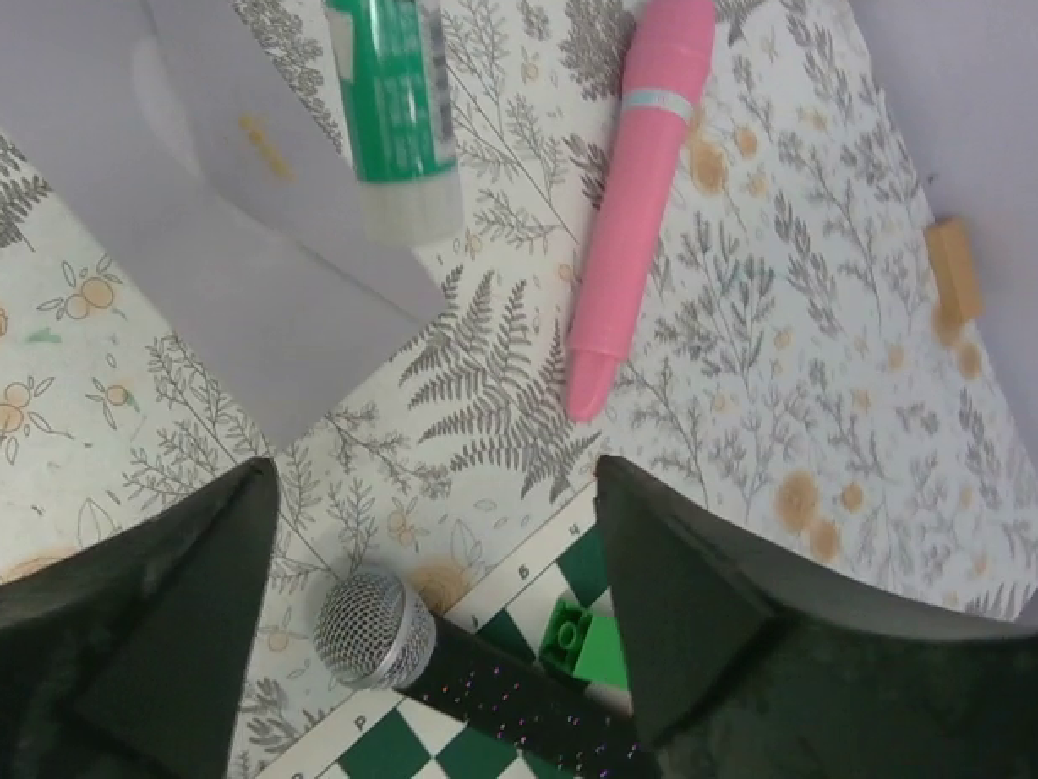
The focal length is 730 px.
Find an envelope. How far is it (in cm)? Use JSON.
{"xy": [115, 68], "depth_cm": 30.1}
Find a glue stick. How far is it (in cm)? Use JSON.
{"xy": [387, 36], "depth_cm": 11.7}
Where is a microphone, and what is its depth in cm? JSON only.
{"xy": [387, 648], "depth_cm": 30.3}
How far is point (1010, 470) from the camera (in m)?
0.580
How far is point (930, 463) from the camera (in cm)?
53.7
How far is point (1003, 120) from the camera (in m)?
0.466
